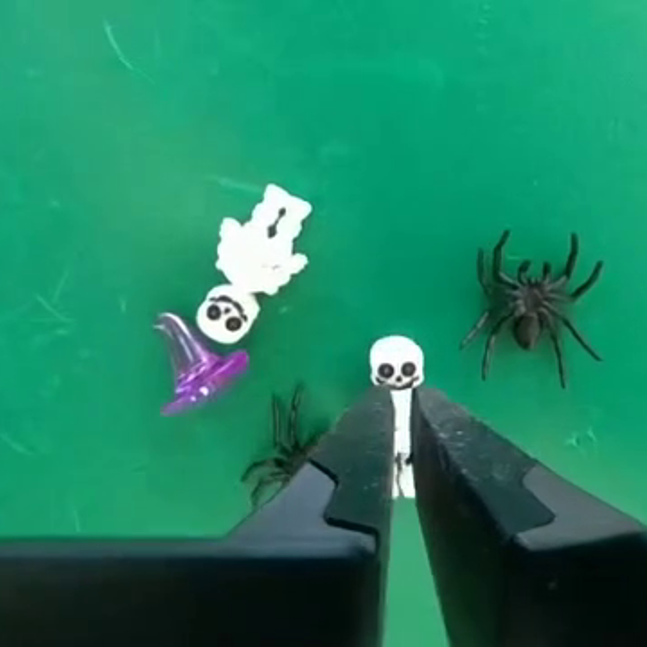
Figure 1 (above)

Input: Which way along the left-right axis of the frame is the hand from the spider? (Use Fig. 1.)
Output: left
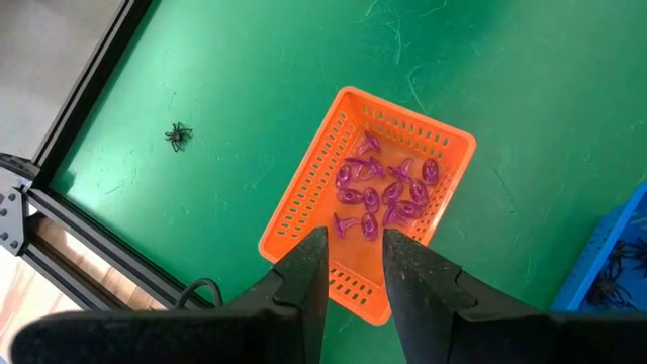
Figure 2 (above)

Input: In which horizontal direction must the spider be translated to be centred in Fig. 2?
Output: left
